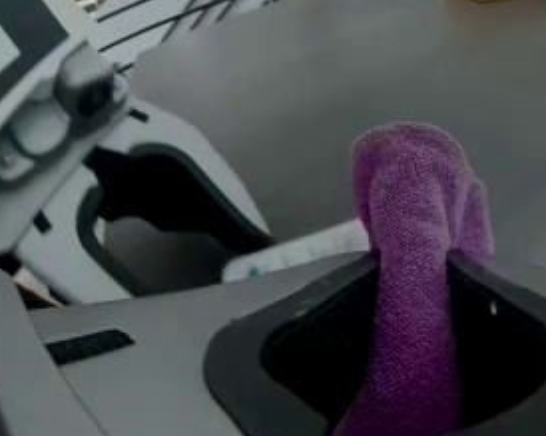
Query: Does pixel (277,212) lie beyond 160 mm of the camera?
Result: Yep
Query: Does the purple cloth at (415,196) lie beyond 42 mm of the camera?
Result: Yep
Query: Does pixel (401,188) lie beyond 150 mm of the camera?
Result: Nope
